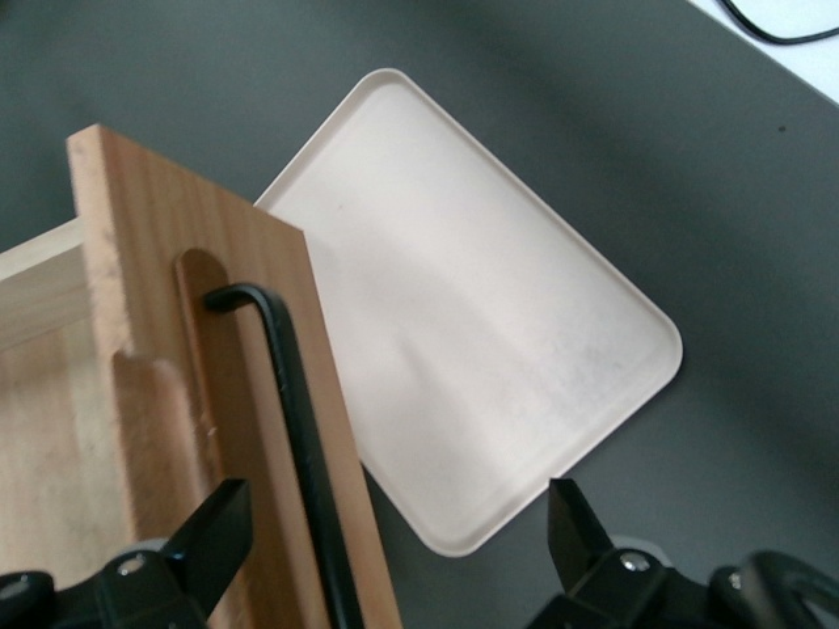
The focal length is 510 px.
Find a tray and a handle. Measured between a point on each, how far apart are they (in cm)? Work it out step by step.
Tray: pixel (485, 341), depth ≈ 43.2 cm
Handle: pixel (295, 419), depth ≈ 18.3 cm
Difference across the image ≈ 10.0 cm
Depth difference = 43.2 - 18.3 = 24.9 cm
Total distance = √(difference across the image² + depth difference²) = √(10.0² + 24.9²) = 26.8 cm
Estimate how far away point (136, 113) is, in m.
0.587
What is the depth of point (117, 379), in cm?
16.8
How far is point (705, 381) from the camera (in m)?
0.376
